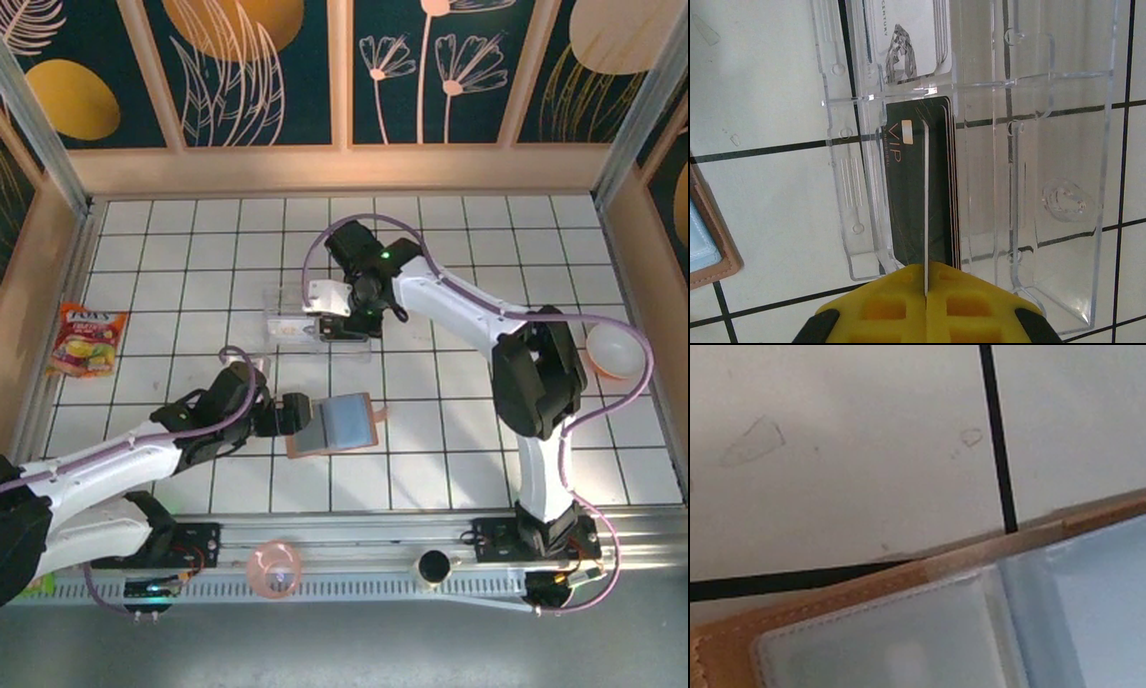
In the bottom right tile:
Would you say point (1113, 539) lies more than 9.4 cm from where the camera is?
yes
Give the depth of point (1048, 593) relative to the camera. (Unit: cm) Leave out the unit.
17.3
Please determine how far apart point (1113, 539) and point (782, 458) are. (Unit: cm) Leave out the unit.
8.7
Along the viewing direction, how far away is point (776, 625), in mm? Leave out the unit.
137
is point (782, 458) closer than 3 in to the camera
no
